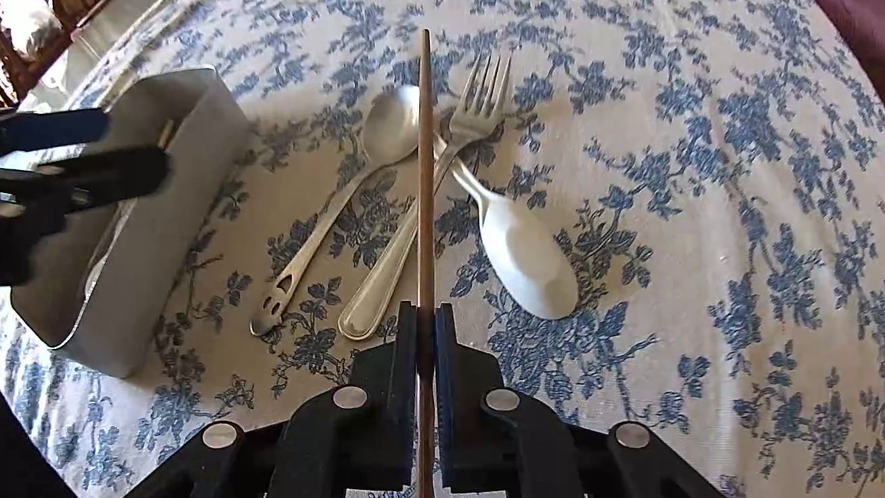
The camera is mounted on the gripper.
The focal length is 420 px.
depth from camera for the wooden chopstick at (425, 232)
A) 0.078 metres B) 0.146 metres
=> B
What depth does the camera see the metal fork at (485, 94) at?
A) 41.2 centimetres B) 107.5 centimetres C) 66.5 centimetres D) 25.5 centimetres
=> D
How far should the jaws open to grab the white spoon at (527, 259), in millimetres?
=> 28 millimetres
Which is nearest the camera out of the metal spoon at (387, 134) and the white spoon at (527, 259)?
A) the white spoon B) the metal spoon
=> A
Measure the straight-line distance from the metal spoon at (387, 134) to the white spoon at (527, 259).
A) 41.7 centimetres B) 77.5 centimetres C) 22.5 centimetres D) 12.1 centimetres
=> D
